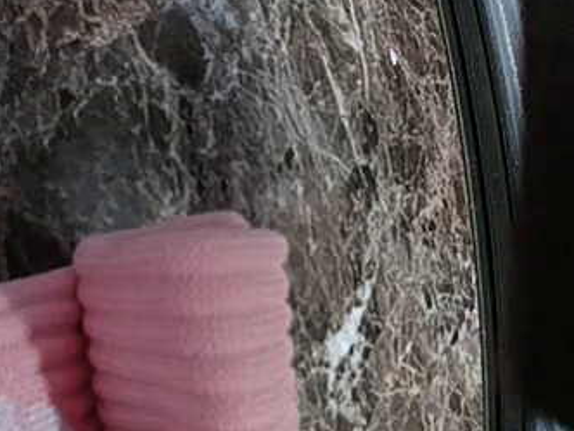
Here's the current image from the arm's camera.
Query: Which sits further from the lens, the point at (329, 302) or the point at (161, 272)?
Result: The point at (329, 302).
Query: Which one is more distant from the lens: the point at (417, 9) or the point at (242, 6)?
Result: The point at (417, 9).
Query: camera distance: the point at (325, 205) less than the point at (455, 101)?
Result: Yes.
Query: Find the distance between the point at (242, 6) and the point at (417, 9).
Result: 9.4 cm.
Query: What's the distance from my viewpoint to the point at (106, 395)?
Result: 7.3 cm.
